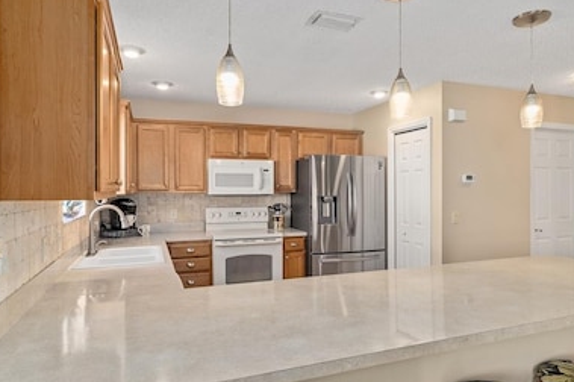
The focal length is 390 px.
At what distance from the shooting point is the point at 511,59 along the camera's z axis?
9.94ft

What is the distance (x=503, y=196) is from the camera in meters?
3.88

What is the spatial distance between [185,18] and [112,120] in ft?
2.95

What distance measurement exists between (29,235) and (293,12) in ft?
5.80

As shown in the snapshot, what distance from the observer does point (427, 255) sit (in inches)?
149

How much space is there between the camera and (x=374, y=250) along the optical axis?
14.7 ft

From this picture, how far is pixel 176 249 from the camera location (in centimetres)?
405

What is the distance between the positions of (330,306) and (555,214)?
383cm

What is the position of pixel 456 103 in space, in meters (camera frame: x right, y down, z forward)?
(1.62, -0.83, 3.69)

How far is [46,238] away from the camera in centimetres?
201

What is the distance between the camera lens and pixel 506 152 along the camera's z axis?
12.8ft

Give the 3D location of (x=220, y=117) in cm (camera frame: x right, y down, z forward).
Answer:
(-80, -89, 483)

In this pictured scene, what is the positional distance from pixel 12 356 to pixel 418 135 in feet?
12.3

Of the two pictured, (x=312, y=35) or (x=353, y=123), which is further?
(x=353, y=123)

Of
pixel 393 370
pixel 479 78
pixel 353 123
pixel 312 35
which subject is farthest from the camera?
pixel 353 123

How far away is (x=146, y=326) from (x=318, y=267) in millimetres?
3180

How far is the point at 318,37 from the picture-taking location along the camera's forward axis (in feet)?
8.69

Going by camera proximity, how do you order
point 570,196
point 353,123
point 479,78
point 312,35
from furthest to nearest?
point 353,123
point 570,196
point 479,78
point 312,35

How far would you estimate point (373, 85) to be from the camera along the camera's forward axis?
12.7 ft

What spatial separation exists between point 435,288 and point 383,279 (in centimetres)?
26

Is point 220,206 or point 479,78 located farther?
point 220,206

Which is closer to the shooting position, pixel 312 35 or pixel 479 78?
pixel 312 35

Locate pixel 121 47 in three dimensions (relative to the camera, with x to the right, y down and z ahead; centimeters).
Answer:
(-117, -102, 286)
